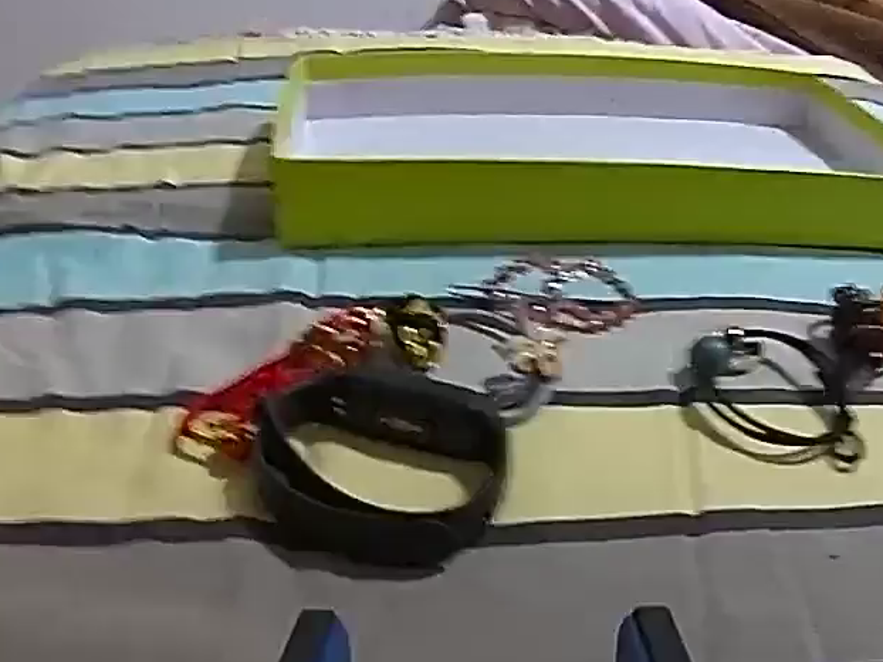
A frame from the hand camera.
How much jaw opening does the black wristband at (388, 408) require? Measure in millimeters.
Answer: approx. 62 millimeters
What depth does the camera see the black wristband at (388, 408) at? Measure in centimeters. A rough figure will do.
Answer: approx. 22 centimeters
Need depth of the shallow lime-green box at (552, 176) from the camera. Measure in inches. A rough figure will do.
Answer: approx. 12 inches
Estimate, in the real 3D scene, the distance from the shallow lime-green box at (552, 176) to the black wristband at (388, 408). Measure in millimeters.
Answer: approx. 122 millimeters
